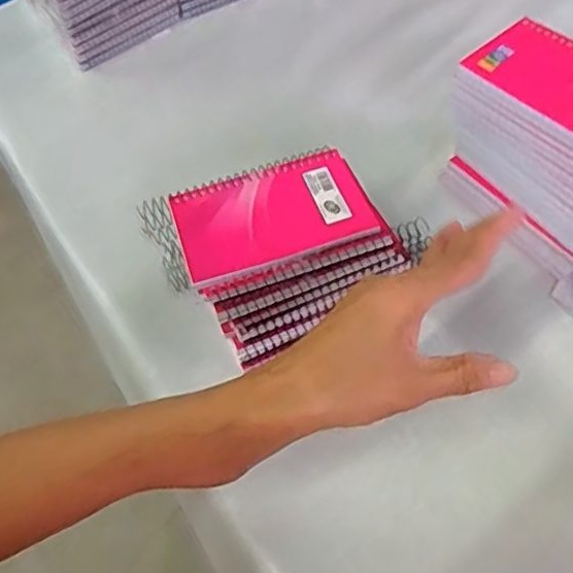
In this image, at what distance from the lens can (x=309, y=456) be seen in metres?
0.445

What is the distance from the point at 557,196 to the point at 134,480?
0.335 meters

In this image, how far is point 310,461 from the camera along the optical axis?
1.454 feet

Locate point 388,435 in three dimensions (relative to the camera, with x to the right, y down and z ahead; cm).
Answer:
(7.0, 10.1, 45.1)

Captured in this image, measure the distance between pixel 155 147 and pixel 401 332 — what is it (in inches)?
15.15

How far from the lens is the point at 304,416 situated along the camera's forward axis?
0.301 m

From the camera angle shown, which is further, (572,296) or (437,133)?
(437,133)

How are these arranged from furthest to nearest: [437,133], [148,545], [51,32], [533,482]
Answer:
[148,545], [51,32], [437,133], [533,482]

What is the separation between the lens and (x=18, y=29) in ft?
2.324

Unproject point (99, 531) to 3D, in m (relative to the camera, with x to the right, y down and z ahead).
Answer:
(-0.375, 0.481, 1.306)

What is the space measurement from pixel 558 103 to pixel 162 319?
1.111ft

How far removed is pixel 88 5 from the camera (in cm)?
62.6

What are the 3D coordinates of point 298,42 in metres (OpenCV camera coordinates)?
(0.013, -0.269, 0.663)

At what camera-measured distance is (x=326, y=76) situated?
63.1cm

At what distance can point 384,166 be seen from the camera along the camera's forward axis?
576 mm

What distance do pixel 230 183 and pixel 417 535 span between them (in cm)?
26.2

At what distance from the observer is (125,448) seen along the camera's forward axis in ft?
1.057

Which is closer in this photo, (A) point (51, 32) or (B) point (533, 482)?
(B) point (533, 482)

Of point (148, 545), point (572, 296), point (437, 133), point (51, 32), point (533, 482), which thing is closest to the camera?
point (533, 482)

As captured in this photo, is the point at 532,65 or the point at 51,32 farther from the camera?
the point at 51,32

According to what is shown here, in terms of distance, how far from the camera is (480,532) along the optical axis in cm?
41.6

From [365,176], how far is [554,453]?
0.888 ft

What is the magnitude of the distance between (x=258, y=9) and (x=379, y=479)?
21.56 inches
